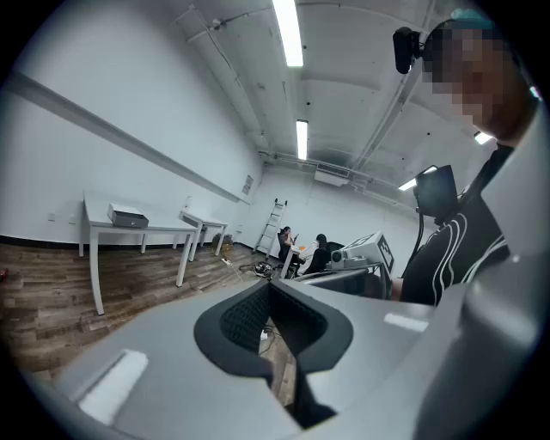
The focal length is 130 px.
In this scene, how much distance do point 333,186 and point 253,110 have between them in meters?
3.047

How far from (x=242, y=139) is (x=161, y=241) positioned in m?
2.705

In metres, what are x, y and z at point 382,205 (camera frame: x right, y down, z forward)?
(3.441, -0.413, 3.437)

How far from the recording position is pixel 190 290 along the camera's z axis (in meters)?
1.293

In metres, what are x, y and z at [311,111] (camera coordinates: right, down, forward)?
(0.704, -2.075, 2.032)

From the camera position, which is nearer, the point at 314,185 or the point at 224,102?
the point at 224,102

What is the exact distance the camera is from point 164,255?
1680mm

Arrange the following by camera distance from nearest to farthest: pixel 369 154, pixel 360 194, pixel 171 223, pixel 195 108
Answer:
pixel 171 223 < pixel 195 108 < pixel 369 154 < pixel 360 194

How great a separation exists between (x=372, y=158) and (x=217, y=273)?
13.708ft

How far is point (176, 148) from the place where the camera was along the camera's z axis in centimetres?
143.3

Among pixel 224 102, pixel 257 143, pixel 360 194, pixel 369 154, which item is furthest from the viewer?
pixel 360 194

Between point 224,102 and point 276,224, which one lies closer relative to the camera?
point 224,102

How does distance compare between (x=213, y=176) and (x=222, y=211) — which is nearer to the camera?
(x=213, y=176)

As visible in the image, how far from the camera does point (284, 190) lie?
409.2 centimetres

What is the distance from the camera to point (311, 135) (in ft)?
8.705

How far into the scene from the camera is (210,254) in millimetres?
2489

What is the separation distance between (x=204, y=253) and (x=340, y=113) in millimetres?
3817

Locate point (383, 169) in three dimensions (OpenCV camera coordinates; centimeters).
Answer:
(291.4, -131.7, 275.9)

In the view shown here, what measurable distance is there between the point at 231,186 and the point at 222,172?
1.679 ft

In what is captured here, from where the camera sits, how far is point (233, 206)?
3.473 meters

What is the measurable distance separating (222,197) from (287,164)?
7.599 ft

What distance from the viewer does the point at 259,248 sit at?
12.980ft

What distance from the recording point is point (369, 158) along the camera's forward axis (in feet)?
8.258
